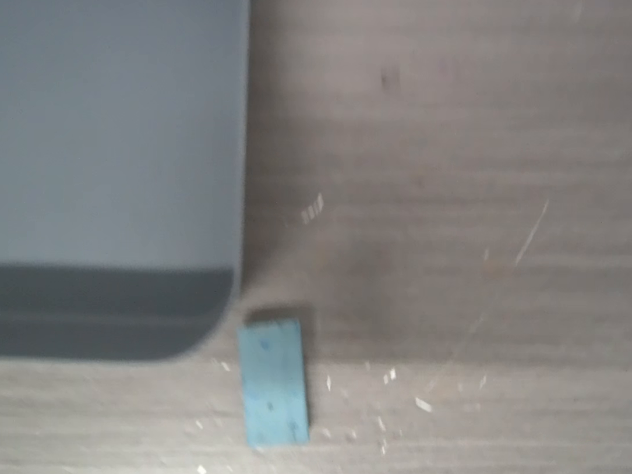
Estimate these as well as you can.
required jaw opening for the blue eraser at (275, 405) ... 2.6cm
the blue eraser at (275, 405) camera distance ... 16.1cm
